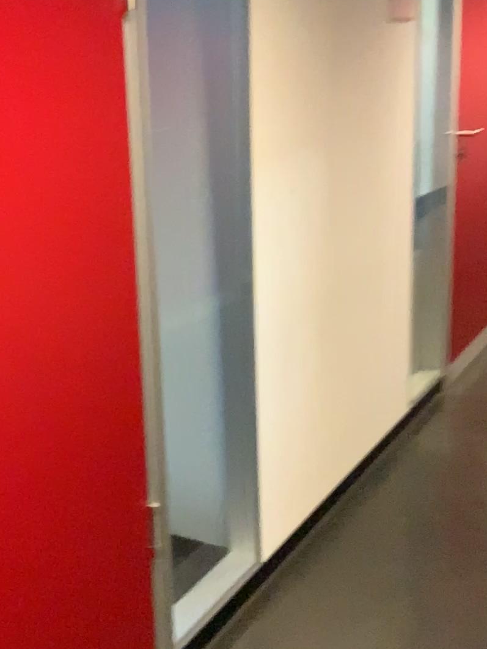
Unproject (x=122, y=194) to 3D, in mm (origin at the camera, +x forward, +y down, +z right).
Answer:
(1884, -253, -235)

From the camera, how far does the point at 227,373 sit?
2.55 m

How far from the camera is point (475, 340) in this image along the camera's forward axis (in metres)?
4.61

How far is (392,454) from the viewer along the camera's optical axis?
354cm

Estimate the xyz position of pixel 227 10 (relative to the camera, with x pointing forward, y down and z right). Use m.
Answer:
(2.27, -0.74, -0.04)

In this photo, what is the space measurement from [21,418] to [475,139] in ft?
9.97

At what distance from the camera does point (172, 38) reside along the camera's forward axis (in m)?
2.42

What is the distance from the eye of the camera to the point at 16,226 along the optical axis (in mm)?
1608

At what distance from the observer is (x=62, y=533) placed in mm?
1827

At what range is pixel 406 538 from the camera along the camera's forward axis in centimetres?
295

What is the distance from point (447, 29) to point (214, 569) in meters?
2.22

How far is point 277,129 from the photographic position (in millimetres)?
2457

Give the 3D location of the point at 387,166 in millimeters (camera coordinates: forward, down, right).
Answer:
(3219, -517, 471)

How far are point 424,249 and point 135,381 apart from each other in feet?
6.48

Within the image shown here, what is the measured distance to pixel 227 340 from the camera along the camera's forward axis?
8.29ft
